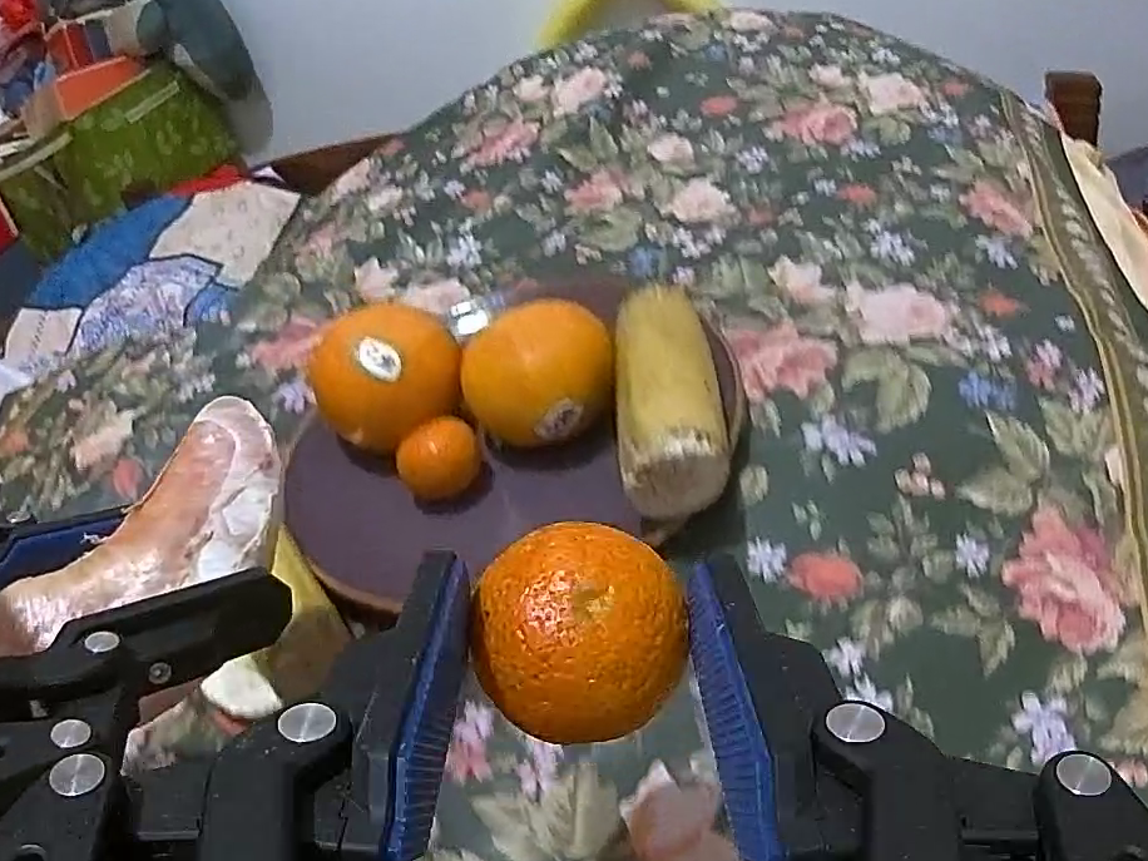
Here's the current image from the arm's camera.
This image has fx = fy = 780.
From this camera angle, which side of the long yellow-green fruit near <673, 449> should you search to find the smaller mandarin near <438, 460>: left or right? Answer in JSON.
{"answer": "left"}
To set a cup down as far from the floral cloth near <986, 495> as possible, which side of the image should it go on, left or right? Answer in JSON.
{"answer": "left"}
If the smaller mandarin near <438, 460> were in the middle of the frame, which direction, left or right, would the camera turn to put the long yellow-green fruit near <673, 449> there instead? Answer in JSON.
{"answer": "right"}
